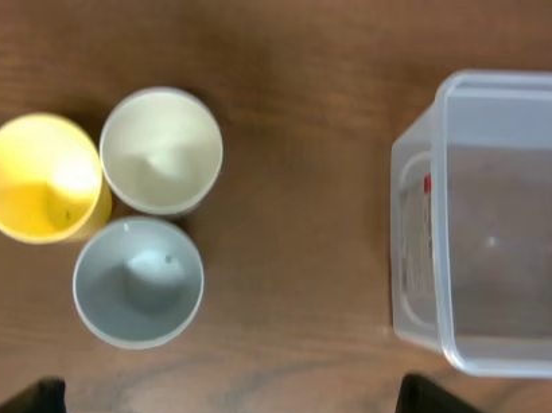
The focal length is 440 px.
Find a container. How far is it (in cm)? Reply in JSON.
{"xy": [520, 170], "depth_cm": 36.7}
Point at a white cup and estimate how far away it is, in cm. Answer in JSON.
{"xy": [160, 140], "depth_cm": 32.3}
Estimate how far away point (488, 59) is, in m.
0.378
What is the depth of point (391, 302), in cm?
35.0
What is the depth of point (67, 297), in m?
0.336
